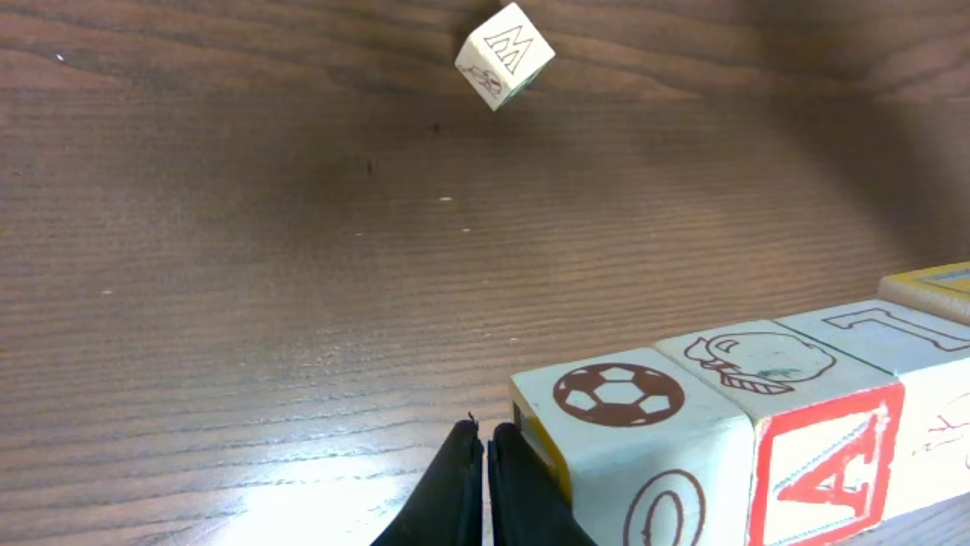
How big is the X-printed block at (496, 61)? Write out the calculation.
True size ≈ 3.9 cm
Edge pixels: (470, 83), (535, 29)
Size in the image = √((535 − 470)² + (83 − 29)²) = 85 px
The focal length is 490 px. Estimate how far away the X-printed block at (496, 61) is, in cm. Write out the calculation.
Depth = focal length × true size / size in the image = 490 × 3.9 / 85 = 22.5 cm
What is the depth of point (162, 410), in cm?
19.8
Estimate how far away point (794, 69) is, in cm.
31.2
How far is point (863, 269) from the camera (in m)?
0.320
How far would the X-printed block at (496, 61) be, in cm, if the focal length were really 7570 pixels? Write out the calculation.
Depth = focal length × true size / size in the image = 7570 × 3.9 / 85 = 347.3 cm
